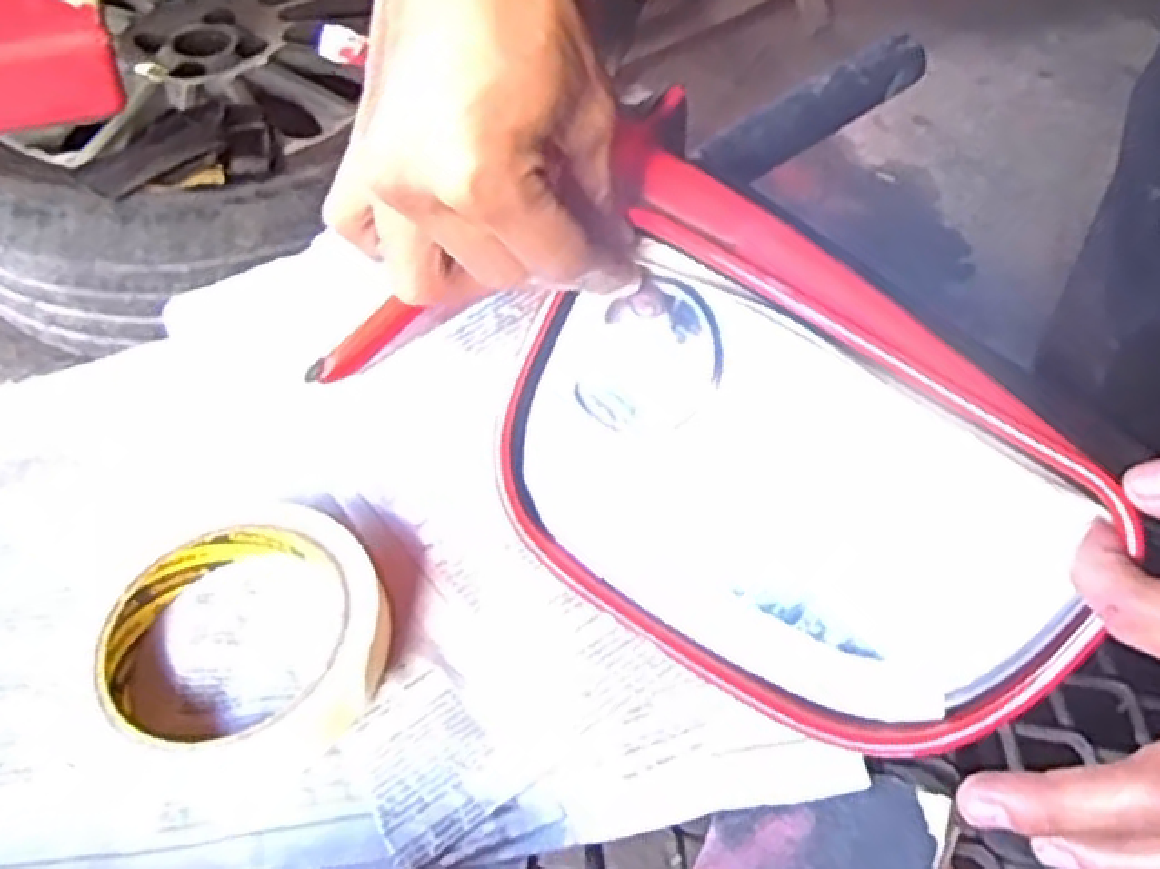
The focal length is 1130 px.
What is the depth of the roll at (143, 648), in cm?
37.0
